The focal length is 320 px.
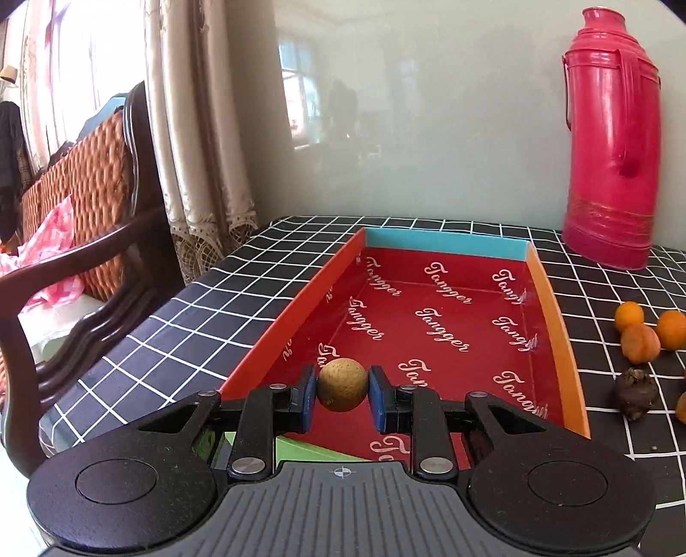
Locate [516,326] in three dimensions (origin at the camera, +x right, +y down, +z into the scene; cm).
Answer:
(14.6, 2.6, 24.0)

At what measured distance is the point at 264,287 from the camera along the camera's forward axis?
349 mm

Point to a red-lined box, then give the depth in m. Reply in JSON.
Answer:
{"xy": [433, 325], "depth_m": 0.253}

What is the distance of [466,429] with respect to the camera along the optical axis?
0.289 feet

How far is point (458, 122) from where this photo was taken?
1.404 feet

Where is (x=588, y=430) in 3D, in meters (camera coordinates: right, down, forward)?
(0.099, 0.055, 0.092)

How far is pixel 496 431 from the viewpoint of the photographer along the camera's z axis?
0.229ft

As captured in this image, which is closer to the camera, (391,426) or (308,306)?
(391,426)

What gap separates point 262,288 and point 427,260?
17.7 cm

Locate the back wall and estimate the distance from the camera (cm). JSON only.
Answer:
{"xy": [429, 107], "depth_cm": 43.4}

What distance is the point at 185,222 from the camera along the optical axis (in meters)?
0.534

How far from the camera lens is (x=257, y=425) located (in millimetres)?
77

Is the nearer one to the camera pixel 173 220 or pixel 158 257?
pixel 173 220

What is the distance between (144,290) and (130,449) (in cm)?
68.3

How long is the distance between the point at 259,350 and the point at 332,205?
460 millimetres

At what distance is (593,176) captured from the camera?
0.287 meters

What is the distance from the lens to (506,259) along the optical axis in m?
0.265

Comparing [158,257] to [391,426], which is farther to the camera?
[158,257]

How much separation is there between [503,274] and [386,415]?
23.3 cm

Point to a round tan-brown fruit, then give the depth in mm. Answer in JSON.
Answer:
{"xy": [343, 384], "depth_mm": 122}
